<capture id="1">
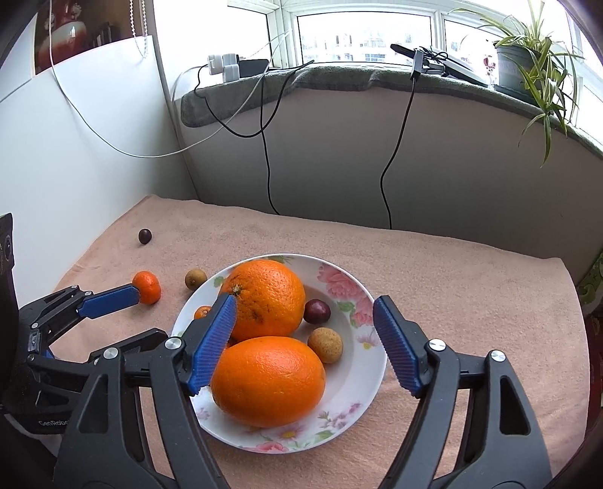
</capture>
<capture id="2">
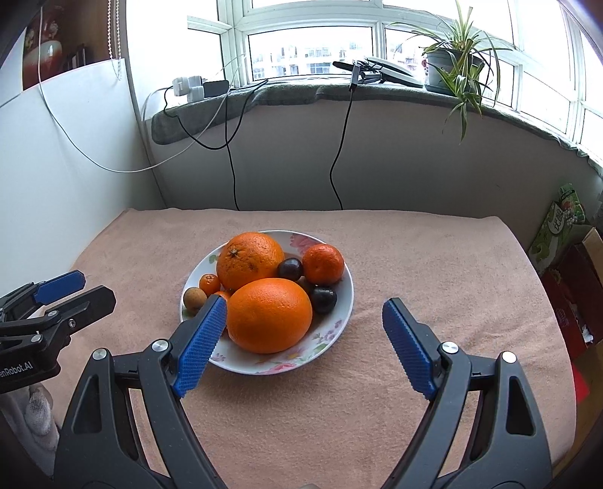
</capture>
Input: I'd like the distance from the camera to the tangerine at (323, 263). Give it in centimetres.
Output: roughly 21.1 centimeters
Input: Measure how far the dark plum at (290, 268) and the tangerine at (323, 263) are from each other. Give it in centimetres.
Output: roughly 3.1 centimeters
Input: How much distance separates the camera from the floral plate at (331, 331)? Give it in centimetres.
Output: roughly 18.5 centimeters
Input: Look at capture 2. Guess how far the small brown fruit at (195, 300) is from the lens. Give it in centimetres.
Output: roughly 20.1 centimeters
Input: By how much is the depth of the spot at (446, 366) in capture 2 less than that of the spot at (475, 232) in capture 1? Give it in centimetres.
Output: 30.4 centimeters
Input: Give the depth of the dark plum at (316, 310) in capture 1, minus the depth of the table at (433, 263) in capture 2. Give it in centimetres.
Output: -7.8 centimeters
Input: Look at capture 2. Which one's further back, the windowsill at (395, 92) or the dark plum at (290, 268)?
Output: the windowsill
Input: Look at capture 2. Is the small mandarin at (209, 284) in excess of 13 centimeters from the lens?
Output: yes
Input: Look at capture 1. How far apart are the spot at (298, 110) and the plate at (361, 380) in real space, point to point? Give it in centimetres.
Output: roughly 38.5 centimeters
